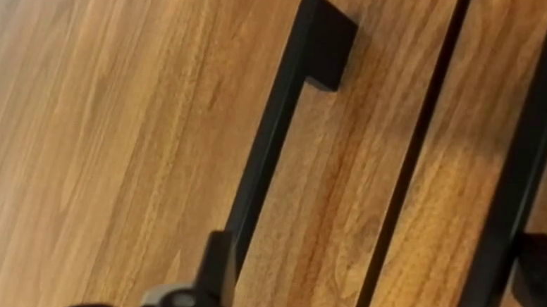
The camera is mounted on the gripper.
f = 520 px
Camera distance of the black cabinet bar handle near (519, 177)? Measure in cm.
Answer: 15.3
I want to know how far the surface at (57, 113) is from the camera. Measure in cm.
Answer: 42.0
Give an estimate of the distance between the black cabinet bar handle near (519, 177) and the surface at (277, 21). Measure in cm.
Answer: 17.0
